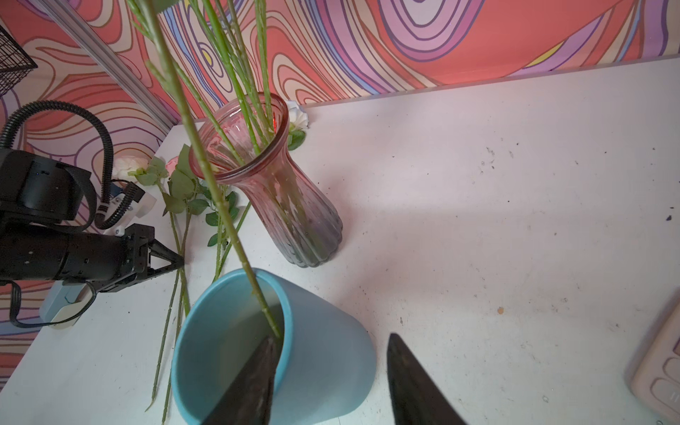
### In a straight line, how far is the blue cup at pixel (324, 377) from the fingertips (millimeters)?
68 millimetres.

